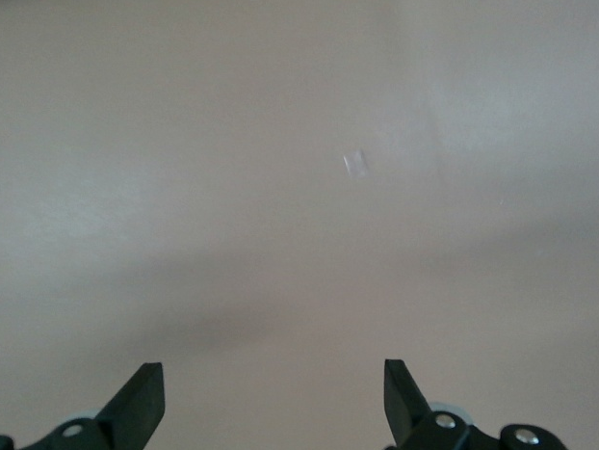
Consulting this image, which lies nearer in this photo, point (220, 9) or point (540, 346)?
point (220, 9)

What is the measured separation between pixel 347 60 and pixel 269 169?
5.90 inches

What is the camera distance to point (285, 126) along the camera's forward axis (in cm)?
42.7

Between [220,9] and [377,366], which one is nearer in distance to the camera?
[220,9]

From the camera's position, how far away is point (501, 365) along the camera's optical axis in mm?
458

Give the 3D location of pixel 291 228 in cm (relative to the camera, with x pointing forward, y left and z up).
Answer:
(44.0, 1.0, -0.5)

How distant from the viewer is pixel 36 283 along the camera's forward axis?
0.450 metres

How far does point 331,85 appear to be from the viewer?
42.1 centimetres

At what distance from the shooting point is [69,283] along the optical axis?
17.72 inches

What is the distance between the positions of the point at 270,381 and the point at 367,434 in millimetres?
142

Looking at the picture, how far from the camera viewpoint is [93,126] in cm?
42.8

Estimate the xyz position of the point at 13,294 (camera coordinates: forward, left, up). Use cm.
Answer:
(45.2, 35.1, -8.5)

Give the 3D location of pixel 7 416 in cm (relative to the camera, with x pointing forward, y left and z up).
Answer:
(47.0, 37.1, -24.3)

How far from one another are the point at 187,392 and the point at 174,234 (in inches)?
7.90

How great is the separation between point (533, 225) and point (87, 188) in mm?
529

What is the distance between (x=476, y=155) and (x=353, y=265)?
190 millimetres

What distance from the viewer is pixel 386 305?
0.450 metres

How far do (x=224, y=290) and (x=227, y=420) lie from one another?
170 millimetres

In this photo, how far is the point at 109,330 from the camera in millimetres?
457

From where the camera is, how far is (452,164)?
430mm
